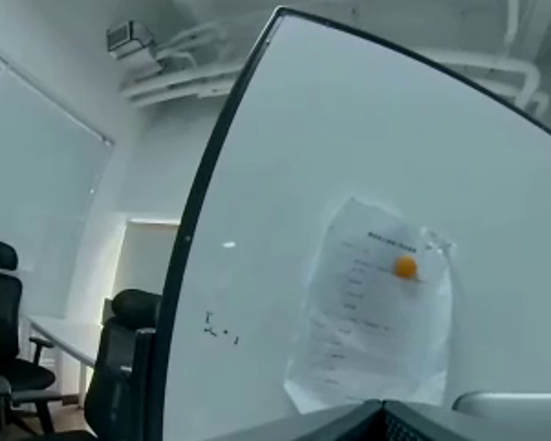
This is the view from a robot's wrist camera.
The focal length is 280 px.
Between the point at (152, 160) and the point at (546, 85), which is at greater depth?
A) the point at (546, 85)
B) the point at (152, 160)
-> B
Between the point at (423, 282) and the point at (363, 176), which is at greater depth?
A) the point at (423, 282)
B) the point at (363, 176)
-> B
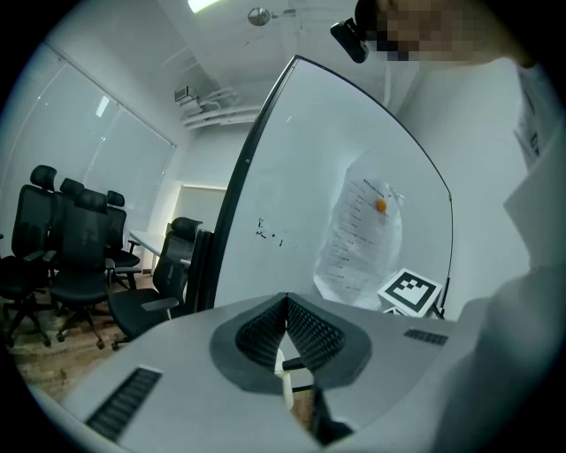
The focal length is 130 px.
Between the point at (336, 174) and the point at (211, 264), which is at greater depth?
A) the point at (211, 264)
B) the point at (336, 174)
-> B
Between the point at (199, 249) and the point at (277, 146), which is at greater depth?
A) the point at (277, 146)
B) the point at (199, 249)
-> A
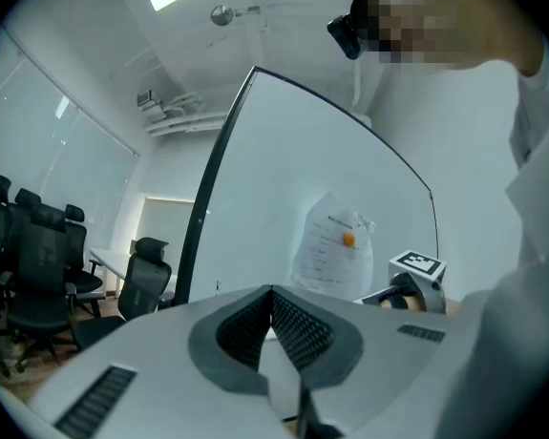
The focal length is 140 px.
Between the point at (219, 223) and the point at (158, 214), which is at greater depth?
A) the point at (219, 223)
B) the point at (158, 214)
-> B
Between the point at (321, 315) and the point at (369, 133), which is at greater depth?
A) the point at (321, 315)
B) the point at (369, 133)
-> B
